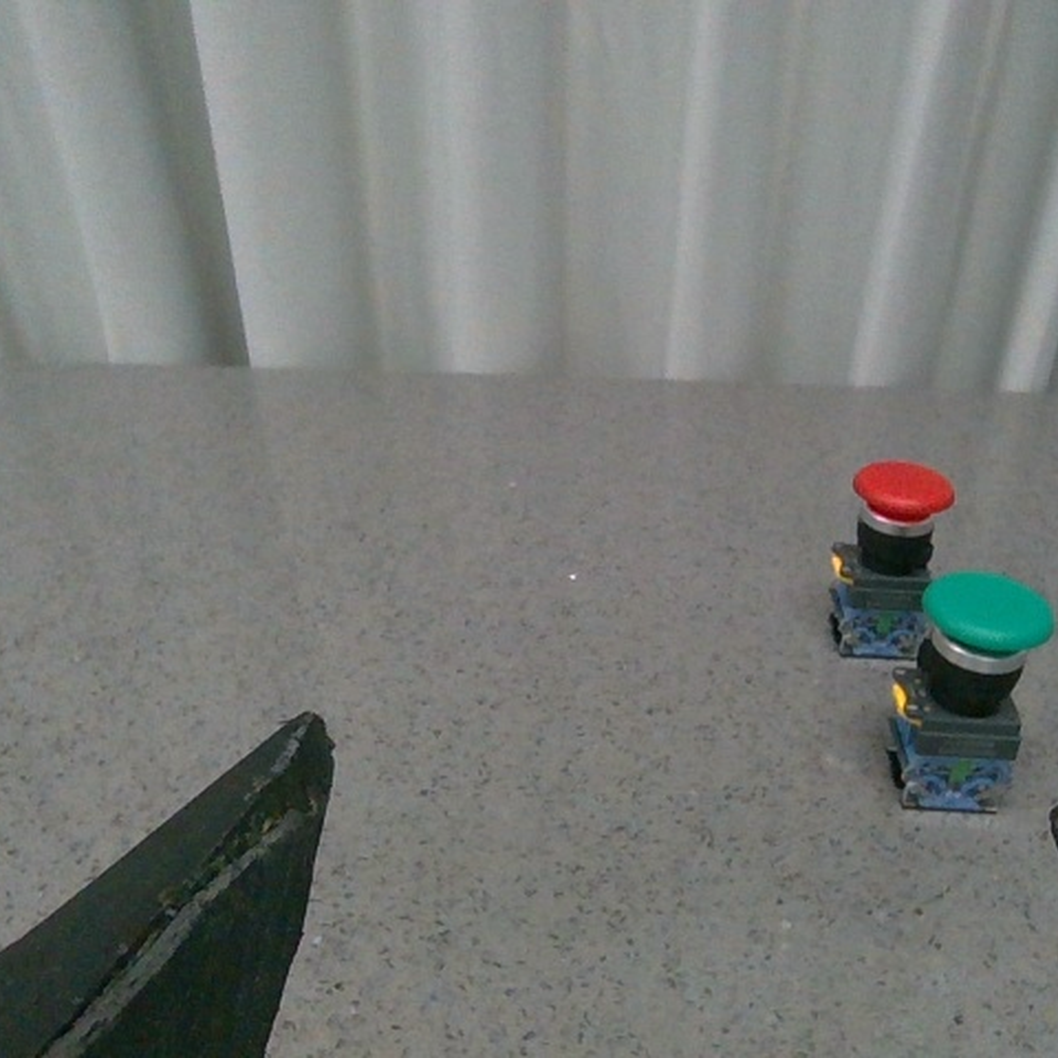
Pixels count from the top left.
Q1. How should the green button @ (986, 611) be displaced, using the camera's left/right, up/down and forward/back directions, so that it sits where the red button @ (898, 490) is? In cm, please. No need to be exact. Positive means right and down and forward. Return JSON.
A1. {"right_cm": 0, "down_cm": -4, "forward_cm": 8}

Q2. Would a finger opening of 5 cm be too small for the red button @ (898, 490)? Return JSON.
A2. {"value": false}

